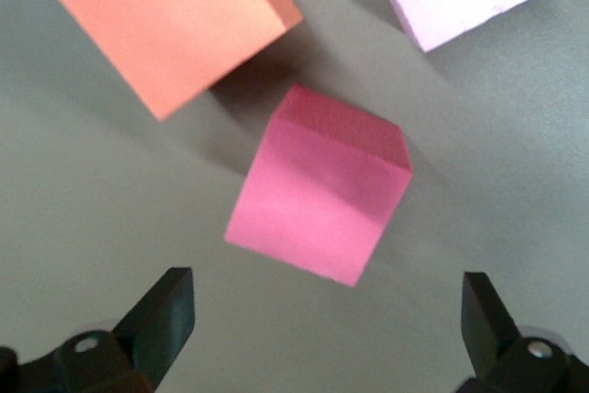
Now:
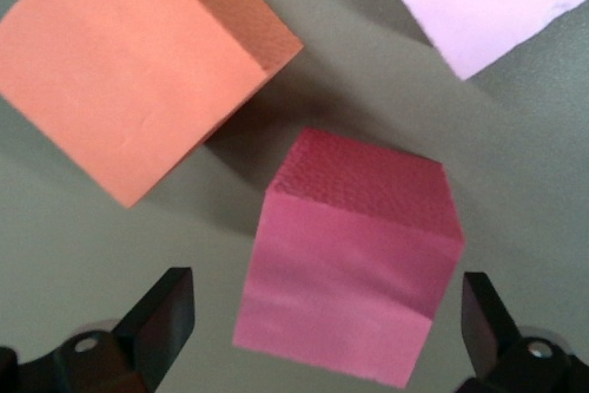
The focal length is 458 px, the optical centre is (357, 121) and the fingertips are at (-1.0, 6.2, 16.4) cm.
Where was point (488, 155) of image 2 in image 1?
[436, 124]
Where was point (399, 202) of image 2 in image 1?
[368, 141]
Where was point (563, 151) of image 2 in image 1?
[494, 128]
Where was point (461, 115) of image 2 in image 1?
[419, 89]
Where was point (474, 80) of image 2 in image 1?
[433, 63]
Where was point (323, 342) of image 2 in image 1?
[296, 242]
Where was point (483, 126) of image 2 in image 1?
[435, 101]
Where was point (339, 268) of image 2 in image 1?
[317, 182]
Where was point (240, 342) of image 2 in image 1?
[231, 238]
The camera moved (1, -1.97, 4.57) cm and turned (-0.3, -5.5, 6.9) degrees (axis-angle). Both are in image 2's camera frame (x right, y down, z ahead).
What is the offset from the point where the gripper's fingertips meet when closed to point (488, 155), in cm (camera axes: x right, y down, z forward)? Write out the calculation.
In image 1: (436, 124)
Lens distortion: small
Without the rotation = (436, 124) rotated by (0.3, 5.5, -6.9) degrees = (482, 109)
Disparity in y = 109 - 155 = -46 px
Pixels from centre = 109 - 121 = -12 px
Depth = (focal length * move down - pixels from centre * move ahead) / disparity = (458 * (-1.97) - (-12) * 4.57) / (-46) = (-902.26 - (-54.84)) / (-46) = -847.42 / (-46) = 18.4 cm
Right of the camera = (x - centre x) * depth / focal length = (488 - 357) * 18.4 / 458 = 5.3 cm
Down from the camera = (y - centre y) * depth / focal length = (155 - 121) * 18.4 / 458 = 1.4 cm
From the fingertips = (right, down, depth) - fingertips = (5.3, 1.4, 18.4) - (-1.0, 6.2, 16.4) = (6.3, -4.8, 2.0) cm
Between the fingers? no
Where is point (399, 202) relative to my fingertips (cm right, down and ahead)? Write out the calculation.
In image 1: (368, 141)
Lens distortion: small
Without the rotation = (368, 141) rotated by (0.3, 5.5, -6.9) degrees = (414, 135)
Disparity in y = 135 - 202 = -67 px
Pixels from centre = 135 - 121 = 14 px
Depth = (focal length * move down - pixels from centre * move ahead) / disparity = (458 * (-1.97) - 14 * 4.57) / (-67) = (-902.26 - 63.98) / (-67) = -966.24 / (-67) = 14.4 cm
Right of the camera = (x - centre x) * depth / focal length = (399 - 357) * 14.4 / 458 = 1.3 cm
Down from the camera = (y - centre y) * depth / focal length = (202 - 121) * 14.4 / 458 = 2.5 cm
From the fingertips = (right, down, depth) - fingertips = (1.3, 2.5, 14.4) - (-1.0, 6.2, 16.4) = (2.3, -3.7, -2.0) cm
Between the fingers? no
